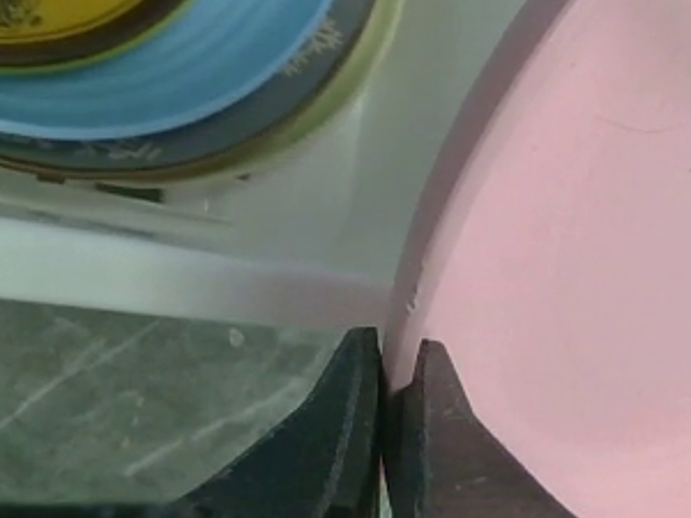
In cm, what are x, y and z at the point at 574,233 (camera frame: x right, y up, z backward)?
(3.9, 0.4, -15.0)

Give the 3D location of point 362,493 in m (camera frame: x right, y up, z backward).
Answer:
(0.002, -0.022, -0.084)

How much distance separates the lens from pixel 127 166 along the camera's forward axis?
0.275 m

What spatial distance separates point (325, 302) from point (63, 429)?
0.175m

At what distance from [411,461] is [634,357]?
10.3cm

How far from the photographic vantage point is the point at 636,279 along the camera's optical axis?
167 millimetres

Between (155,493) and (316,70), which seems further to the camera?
(155,493)

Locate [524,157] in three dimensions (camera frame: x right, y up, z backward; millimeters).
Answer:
(27, 15, -133)

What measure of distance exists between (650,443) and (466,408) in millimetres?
110

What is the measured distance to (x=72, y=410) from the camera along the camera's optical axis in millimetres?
333

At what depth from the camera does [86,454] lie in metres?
0.336

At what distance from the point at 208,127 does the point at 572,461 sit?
157 mm

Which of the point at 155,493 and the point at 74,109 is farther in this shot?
the point at 155,493

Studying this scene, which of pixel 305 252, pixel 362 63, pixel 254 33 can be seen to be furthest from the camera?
pixel 305 252

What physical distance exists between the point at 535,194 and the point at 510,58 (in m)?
0.037

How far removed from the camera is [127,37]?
0.268 m

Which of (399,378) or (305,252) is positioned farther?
(305,252)

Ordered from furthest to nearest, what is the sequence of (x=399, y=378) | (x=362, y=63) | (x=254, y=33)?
(x=362, y=63), (x=254, y=33), (x=399, y=378)

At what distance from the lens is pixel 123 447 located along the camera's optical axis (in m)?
0.344

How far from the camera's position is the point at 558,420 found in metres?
0.175

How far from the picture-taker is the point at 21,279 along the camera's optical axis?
0.513 ft

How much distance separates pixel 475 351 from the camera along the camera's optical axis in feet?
0.490
